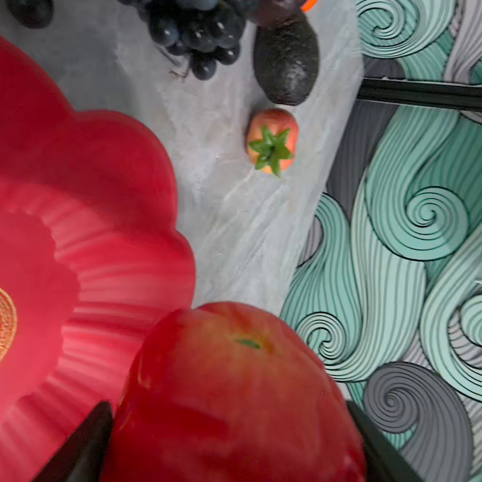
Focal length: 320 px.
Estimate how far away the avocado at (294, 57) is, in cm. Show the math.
Actual span ~ 6.0 cm
Opposite edges: (253, 57), (319, 57)
Apparent span = 319 - 253 = 66 px
Depth = focal length * actual span / apparent span = 320 * 6.0 / 66 = 29.1 cm
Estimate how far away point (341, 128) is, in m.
0.602
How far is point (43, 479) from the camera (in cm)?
6.5
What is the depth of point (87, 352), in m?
0.221
